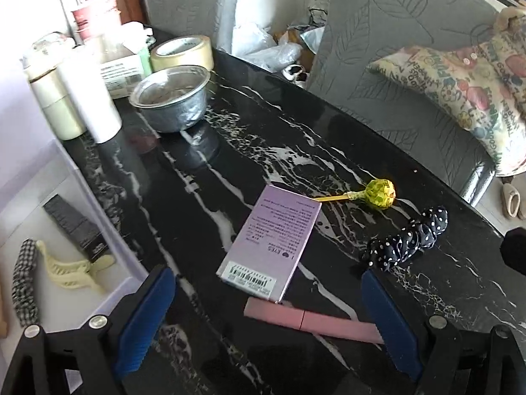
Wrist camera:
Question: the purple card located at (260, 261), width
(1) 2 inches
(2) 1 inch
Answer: 1

